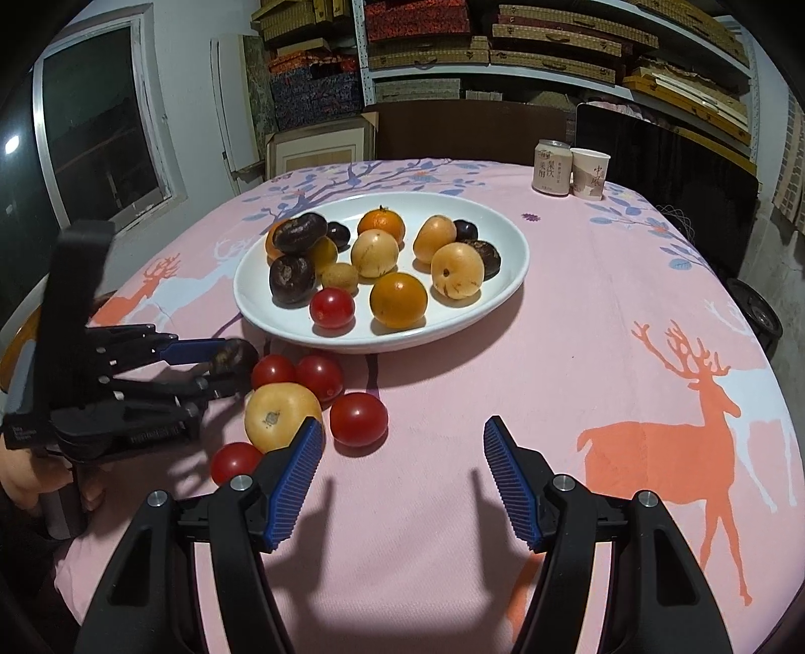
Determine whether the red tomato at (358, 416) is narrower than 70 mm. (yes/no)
yes
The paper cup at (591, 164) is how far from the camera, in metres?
Depth: 0.370 m.
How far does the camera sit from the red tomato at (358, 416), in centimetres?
Approximately 15.0 cm.
